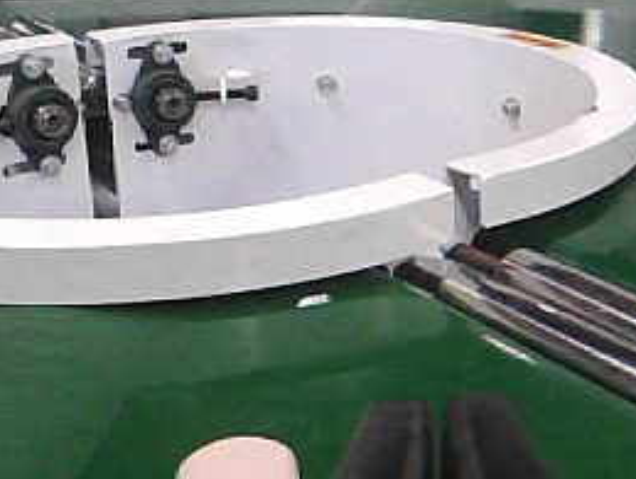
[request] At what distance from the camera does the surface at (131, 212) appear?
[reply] 45.7 inches
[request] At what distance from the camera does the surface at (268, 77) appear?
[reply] 45.6 inches
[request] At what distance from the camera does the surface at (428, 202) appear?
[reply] 26.2 inches
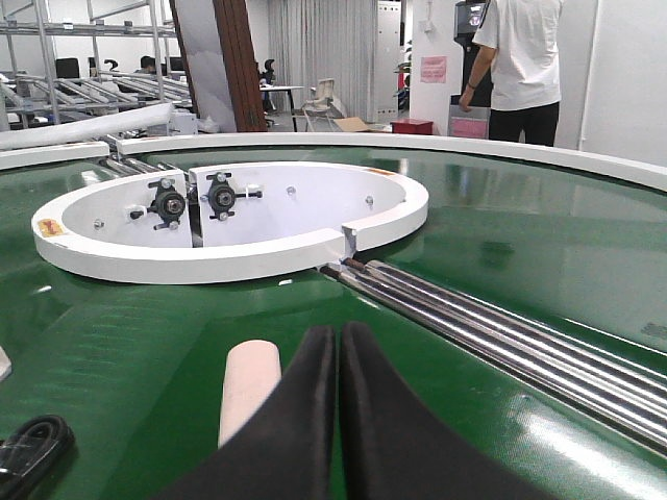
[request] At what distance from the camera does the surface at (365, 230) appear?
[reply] 27.6 inches
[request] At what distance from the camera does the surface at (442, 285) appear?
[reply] 24.6 inches
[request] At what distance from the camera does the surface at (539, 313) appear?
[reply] 21.8 inches
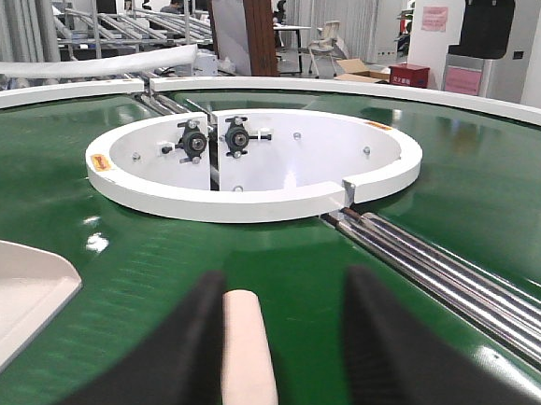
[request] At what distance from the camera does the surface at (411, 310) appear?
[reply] 19.5 inches
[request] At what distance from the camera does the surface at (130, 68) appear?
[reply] 74.3 inches
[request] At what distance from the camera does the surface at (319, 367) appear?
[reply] 16.5 inches
